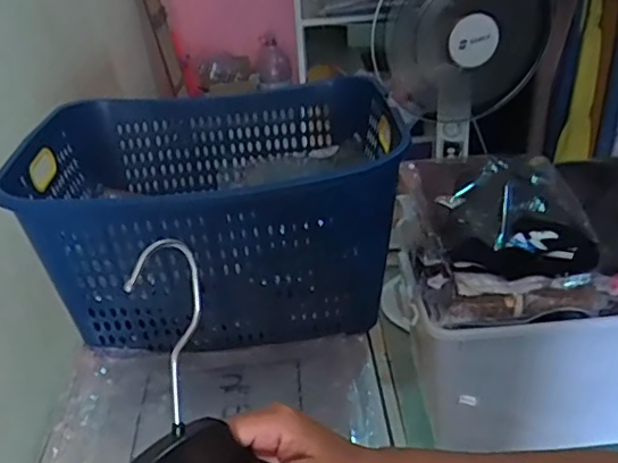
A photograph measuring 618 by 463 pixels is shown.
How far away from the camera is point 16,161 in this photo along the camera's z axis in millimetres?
872

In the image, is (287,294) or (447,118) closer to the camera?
(287,294)

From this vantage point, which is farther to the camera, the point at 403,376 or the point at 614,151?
the point at 614,151

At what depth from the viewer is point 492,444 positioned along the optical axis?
109.1 cm

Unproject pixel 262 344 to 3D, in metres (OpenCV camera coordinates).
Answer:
(-0.069, 0.171, 0.957)

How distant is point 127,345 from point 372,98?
543mm

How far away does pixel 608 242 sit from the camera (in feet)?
2.904

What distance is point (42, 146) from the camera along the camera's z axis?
0.983 meters

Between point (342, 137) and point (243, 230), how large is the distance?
1.330 feet

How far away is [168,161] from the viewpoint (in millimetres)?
1165

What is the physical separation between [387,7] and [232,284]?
41.71 inches

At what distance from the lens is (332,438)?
1.266ft

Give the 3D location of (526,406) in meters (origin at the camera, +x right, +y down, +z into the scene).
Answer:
(0.363, 0.293, 1.052)

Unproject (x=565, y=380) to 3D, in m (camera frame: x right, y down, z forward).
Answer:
(0.418, 0.244, 1.026)

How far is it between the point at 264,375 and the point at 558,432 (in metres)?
0.542

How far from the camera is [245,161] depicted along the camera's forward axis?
117.1 centimetres

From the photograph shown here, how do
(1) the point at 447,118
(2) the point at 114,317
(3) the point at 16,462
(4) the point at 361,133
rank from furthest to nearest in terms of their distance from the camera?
(1) the point at 447,118 → (3) the point at 16,462 → (4) the point at 361,133 → (2) the point at 114,317

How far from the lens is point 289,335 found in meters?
0.954

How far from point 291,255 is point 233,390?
20.9 centimetres

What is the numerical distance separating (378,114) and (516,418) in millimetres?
564

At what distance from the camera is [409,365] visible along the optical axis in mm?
1836

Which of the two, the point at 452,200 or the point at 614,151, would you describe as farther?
the point at 614,151

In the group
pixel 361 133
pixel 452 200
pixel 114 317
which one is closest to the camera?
pixel 114 317
